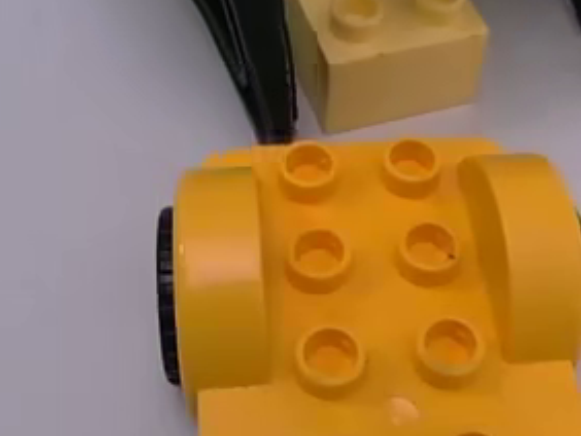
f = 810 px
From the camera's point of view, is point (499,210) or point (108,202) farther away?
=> Point (108,202)
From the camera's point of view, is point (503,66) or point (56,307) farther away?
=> Point (503,66)
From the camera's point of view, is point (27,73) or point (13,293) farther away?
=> Point (27,73)
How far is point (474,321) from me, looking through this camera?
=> 11.1 centimeters
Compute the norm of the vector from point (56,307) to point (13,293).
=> 0.8 centimeters
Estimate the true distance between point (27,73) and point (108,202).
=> 3.9 centimeters
